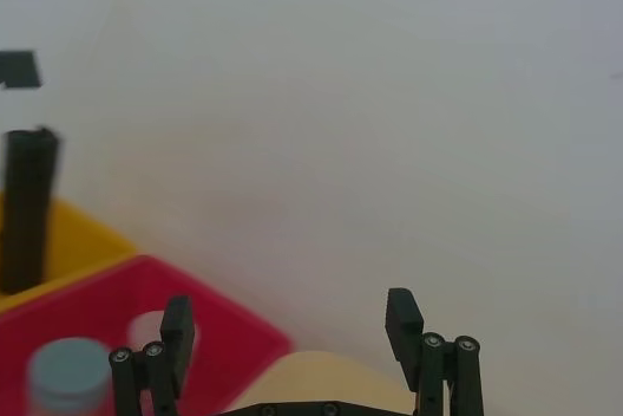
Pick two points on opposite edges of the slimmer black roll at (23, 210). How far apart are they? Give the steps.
True span: about 4.2 cm
Edges: (1, 209), (49, 212)
Span in the image = sqrt((49 - 1)^2 + (212 - 209)^2) = 48 px
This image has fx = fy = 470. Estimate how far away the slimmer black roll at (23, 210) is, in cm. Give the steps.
Distance = focal length * true span / span in the image = 470 * 4.2 / 48 = 41.1 cm
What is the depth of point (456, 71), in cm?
38.1
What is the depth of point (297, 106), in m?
0.447
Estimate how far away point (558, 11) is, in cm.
34.2
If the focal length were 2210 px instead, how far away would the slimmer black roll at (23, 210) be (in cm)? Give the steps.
Distance = focal length * true span / span in the image = 2210 * 4.2 / 48 = 193.4 cm
